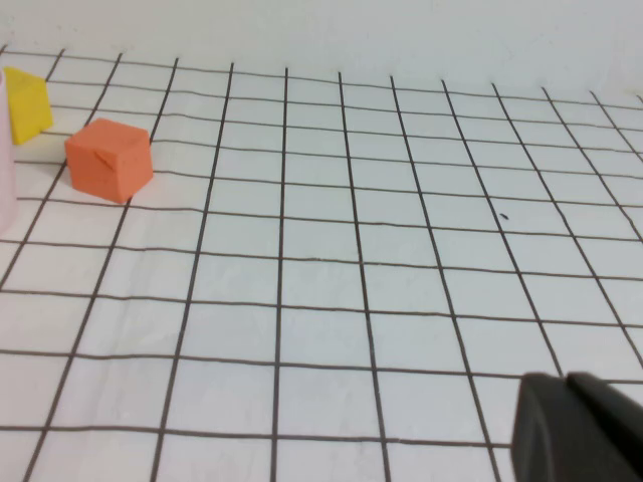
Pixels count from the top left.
Operator: Next, the distance between point (x=270, y=359) and point (x=372, y=155).
A) 44 mm B) 93 mm C) 197 mm
Robot: C
Operator: How far into the scene is point (x=299, y=177), counting from the camera?
A) 138 mm B) 402 mm C) 81 mm D) 236 mm
Robot: B
Operator: What's the distance to point (x=148, y=414) from the camera position?
A) 577 mm B) 259 mm C) 387 mm
Robot: B
Operator: the depth at point (x=552, y=39)?
A) 1048 mm B) 4231 mm C) 2106 mm D) 522 mm
Robot: D
Operator: Give me the depth of point (x=274, y=282).
A) 546 mm B) 326 mm C) 195 mm D) 117 mm
Robot: B
Operator: Point (x=148, y=414) is how far from point (x=290, y=222)?
A) 591 mm B) 149 mm C) 75 mm D) 297 mm
Robot: B
Operator: what is distance of point (x=270, y=359) to the camera
A) 289 mm B) 47 mm C) 86 mm D) 158 mm
Robot: A
Operator: Roughly how far is point (x=552, y=39) from point (x=299, y=177) in the actual scene?
A) 276 mm B) 183 mm
Robot: A
